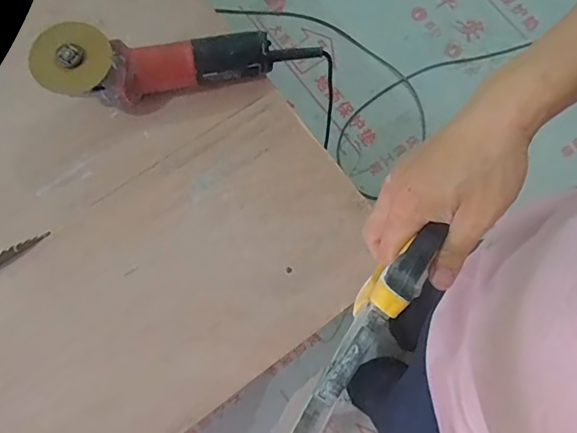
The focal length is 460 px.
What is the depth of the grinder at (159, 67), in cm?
57.2
